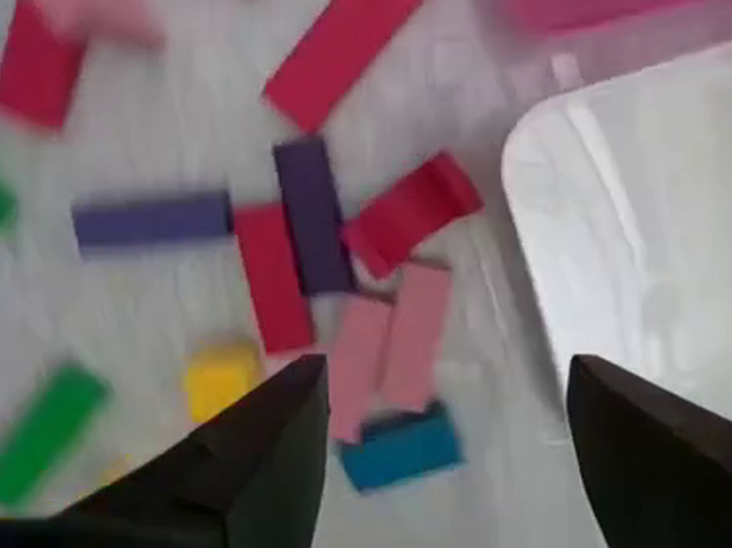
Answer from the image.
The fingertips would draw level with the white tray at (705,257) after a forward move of 7.5 in.
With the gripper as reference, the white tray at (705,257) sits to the right.
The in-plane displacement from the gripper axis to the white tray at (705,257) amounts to 5.5 in right and 1.7 in down.
